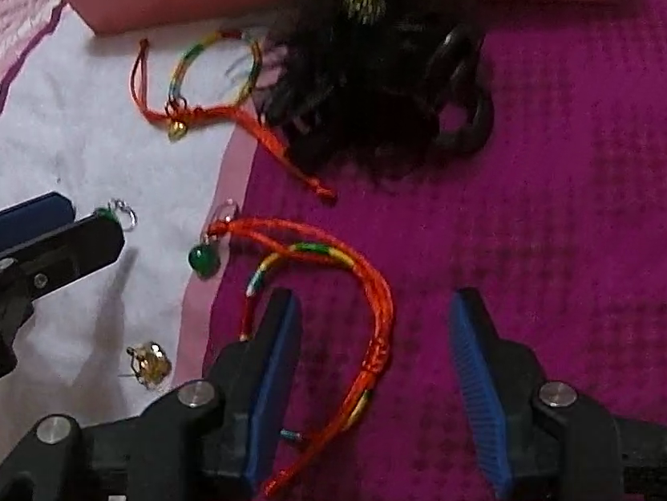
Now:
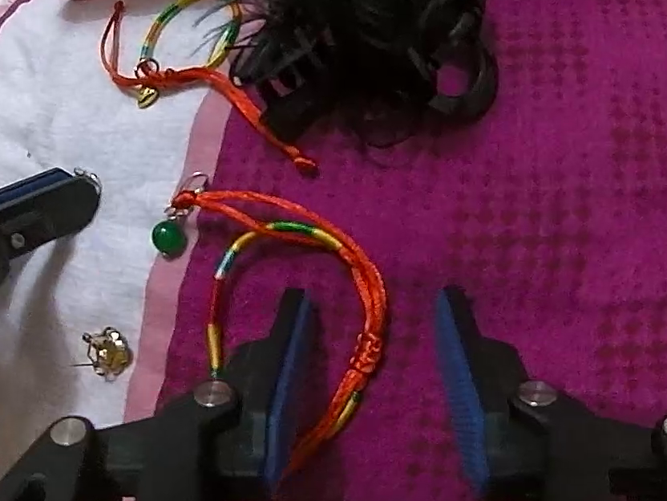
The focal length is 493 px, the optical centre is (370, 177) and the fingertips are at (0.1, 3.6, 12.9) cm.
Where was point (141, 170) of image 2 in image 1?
[174, 198]
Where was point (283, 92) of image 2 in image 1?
[304, 130]
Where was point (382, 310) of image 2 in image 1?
[390, 318]
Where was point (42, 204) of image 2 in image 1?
[64, 242]
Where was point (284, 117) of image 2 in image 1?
[306, 153]
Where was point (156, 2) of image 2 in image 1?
[180, 41]
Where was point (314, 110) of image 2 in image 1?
[332, 146]
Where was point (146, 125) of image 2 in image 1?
[177, 157]
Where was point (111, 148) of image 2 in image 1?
[142, 177]
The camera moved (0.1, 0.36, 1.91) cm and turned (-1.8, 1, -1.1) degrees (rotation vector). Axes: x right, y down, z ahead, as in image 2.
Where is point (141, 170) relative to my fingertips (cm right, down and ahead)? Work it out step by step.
Same point in image 1: (174, 198)
Lens distortion: too large to triangulate
Depth ≈ 15.0 cm
Right of the camera ≈ -7.5 cm
Down from the camera ≈ -0.2 cm
From the fingertips = (right, down, depth) - fingertips = (-7.5, -0.2, 15.0) - (0.1, 3.6, 12.9) = (-7.6, -3.8, 2.1) cm
Would the fingertips close on that exact spot? no
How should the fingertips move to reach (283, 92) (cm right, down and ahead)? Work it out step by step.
Same point in image 1: (304, 130)
Lens distortion: too large to triangulate
Depth ≈ 14.0 cm
Right of the camera = (x - centre x) * depth / focal length = (283 - 370) * 14.0 / 493 = -2.5 cm
Down from the camera = (y - centre y) * depth / focal length = (92 - 177) * 14.0 / 493 = -2.4 cm
From the fingertips = (right, down, depth) - fingertips = (-2.5, -2.4, 14.0) - (0.1, 3.6, 12.9) = (-2.6, -6.0, 1.1) cm
Would the fingertips close on that exact spot? no
